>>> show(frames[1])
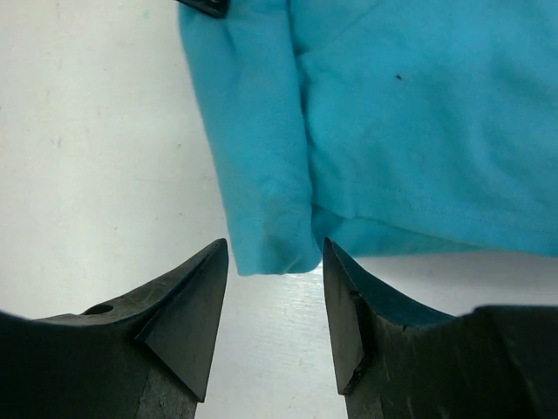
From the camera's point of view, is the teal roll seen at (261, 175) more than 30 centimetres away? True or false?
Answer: false
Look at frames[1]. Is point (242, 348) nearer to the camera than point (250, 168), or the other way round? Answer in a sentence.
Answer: Point (250, 168) sits closer.
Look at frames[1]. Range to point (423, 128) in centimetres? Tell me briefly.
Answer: About 17.2 centimetres from the camera.
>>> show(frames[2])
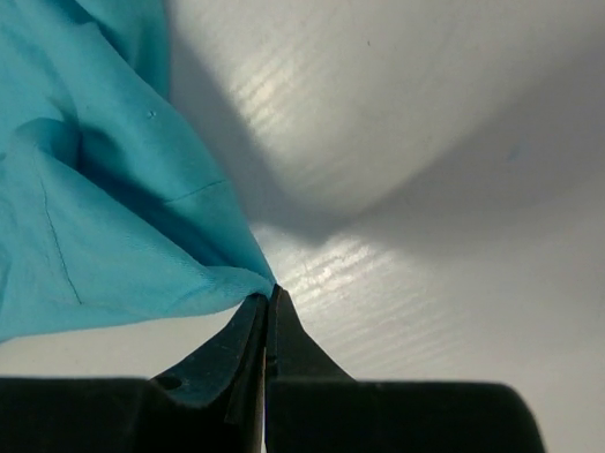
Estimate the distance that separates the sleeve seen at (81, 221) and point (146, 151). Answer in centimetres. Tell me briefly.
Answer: 4.1 centimetres
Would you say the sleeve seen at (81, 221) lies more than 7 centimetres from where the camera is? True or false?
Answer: true
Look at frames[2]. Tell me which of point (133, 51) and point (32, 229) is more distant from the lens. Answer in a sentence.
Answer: Point (32, 229) lies farther out.
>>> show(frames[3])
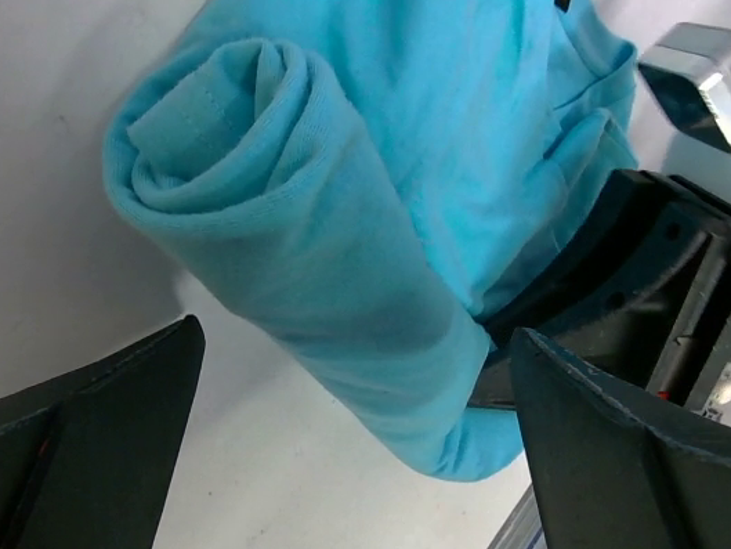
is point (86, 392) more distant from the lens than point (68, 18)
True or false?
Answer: false
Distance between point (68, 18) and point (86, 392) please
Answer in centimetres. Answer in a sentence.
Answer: I'd say 8.1 centimetres.
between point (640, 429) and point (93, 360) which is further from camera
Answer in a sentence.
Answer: The farther one is point (93, 360).
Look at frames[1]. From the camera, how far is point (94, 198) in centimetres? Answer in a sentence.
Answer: It's 27.1 centimetres away.
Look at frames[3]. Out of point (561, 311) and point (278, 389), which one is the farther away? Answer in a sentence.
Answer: Point (561, 311) is more distant.
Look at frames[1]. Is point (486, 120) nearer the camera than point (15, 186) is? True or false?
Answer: true
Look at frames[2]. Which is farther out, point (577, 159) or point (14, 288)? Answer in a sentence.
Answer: My answer is point (14, 288).
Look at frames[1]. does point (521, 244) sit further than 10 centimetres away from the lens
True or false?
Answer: true
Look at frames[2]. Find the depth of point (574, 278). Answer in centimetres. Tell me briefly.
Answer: 15.3 centimetres or so.
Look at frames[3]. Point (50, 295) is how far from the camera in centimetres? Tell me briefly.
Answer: Around 13.5 centimetres.
